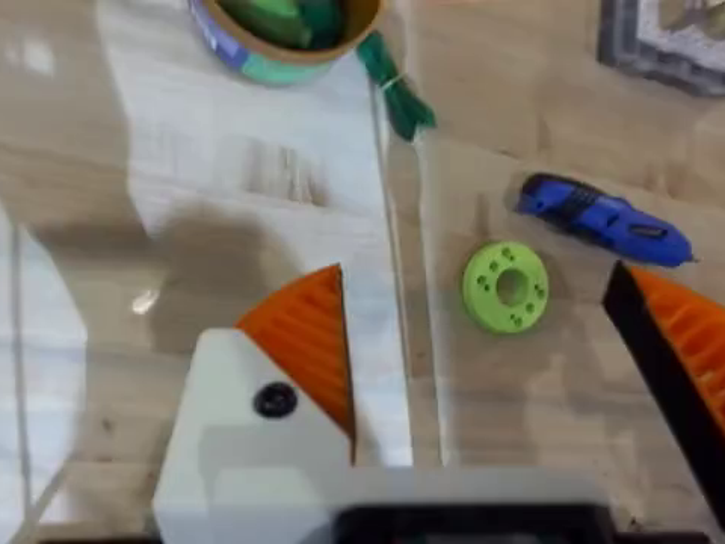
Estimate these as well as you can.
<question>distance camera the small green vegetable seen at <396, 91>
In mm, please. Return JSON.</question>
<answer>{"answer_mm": 499}</answer>
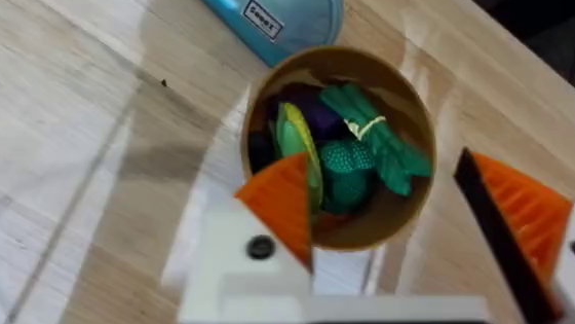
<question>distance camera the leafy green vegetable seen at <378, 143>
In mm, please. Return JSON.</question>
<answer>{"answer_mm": 258}</answer>
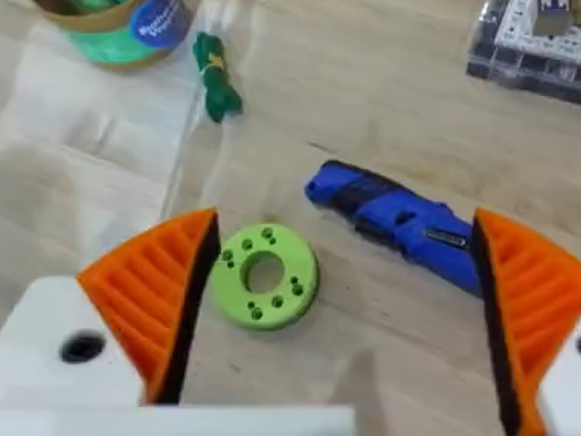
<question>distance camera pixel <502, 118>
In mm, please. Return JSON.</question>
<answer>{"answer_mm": 488}</answer>
